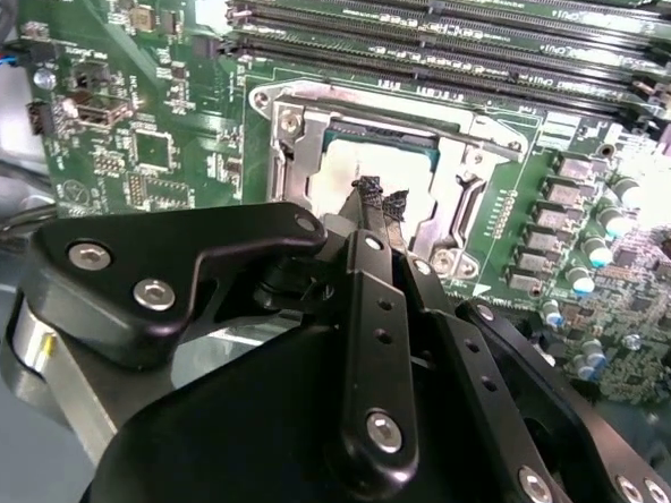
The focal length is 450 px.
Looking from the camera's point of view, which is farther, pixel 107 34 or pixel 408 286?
pixel 107 34

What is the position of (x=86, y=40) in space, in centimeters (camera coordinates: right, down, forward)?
(-9.2, -7.9, 16.4)

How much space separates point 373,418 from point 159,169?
160 mm

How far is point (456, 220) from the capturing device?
0.582 feet

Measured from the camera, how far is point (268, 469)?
0.059 metres

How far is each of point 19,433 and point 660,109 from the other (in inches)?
9.98

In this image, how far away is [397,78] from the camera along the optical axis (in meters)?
0.153

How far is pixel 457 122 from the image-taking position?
15.9 cm

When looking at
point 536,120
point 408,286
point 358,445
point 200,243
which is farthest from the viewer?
point 536,120

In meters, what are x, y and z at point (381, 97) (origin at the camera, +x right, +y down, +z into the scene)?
(0.016, -0.054, 0.158)

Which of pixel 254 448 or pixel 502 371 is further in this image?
pixel 502 371

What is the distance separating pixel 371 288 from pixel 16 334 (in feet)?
0.213

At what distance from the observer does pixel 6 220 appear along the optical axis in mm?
226

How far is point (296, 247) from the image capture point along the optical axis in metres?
0.107

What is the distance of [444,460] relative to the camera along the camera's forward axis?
72mm

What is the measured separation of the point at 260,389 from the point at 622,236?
0.165 m

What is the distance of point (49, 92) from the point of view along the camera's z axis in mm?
177

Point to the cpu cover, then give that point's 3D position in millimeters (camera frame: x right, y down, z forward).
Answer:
(456,144), at (43, -38, 159)
